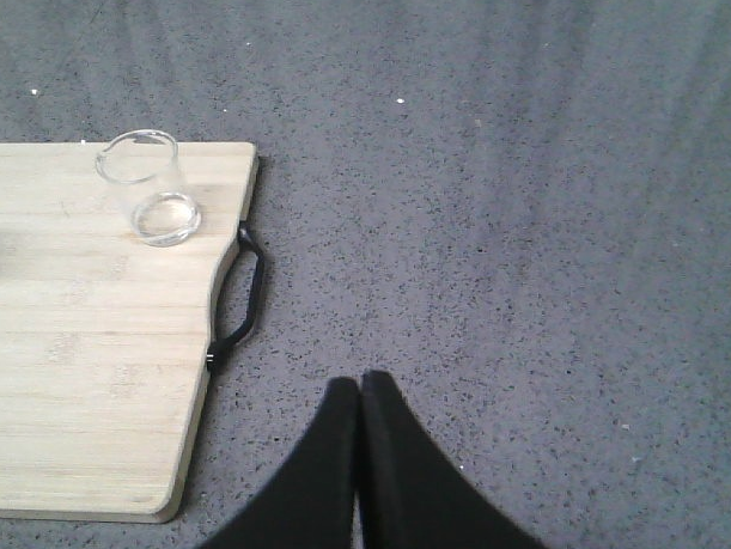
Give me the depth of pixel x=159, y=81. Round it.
21 inches
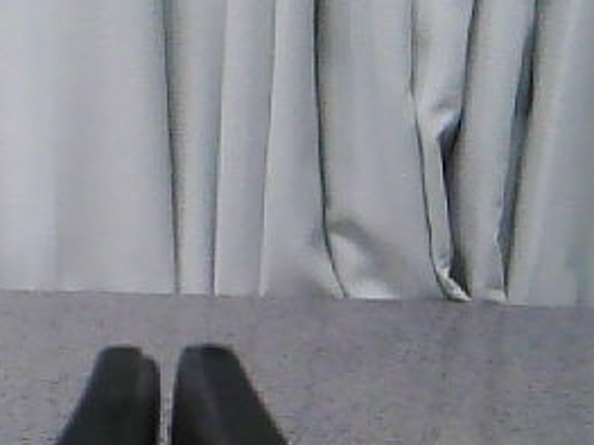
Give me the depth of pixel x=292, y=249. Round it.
31 inches
